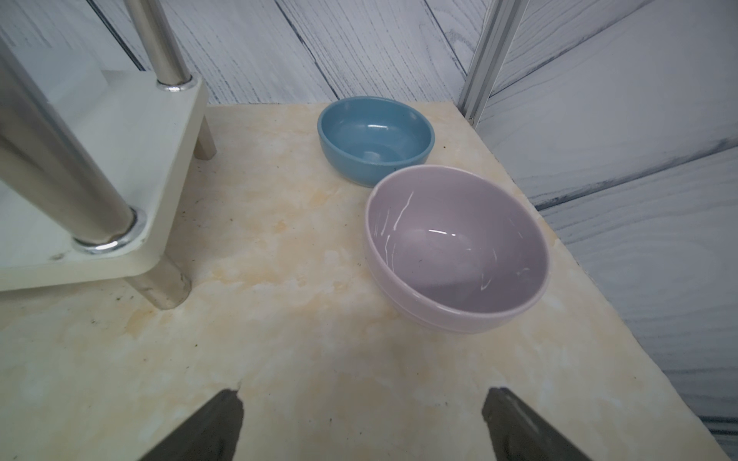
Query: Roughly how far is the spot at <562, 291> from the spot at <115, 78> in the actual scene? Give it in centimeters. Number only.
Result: 39.9
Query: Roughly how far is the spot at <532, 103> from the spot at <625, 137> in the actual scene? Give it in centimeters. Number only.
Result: 12.1
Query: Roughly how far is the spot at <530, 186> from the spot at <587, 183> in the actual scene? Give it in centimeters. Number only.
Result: 6.5
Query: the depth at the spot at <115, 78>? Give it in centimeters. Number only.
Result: 21.0
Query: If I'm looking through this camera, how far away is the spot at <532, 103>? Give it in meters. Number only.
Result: 0.332
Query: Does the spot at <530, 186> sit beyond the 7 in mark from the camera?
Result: Yes
